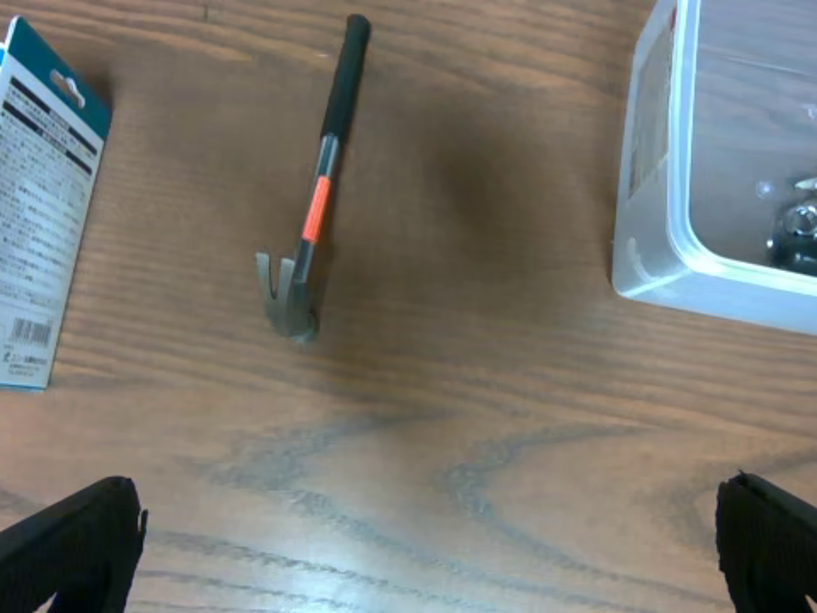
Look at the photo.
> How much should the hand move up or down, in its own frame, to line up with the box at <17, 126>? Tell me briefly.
Move the gripper 4.0 cm up.
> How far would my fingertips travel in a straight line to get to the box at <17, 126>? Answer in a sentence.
The gap from the gripper tips to the box at <17, 126> is around 24.6 cm.
